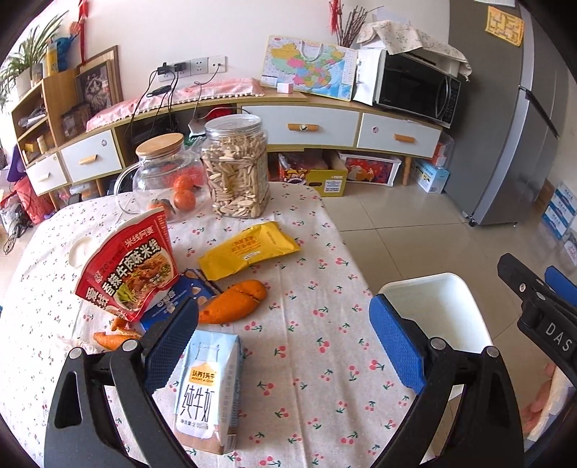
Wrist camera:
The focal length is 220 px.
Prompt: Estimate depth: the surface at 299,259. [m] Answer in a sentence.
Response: It's about 0.298 meters away.

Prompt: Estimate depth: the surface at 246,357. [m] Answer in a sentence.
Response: It's about 0.203 meters away.

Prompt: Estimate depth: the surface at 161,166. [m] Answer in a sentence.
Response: It's about 0.293 meters away.

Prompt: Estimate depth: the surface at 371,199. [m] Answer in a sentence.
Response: It's about 0.960 meters away.

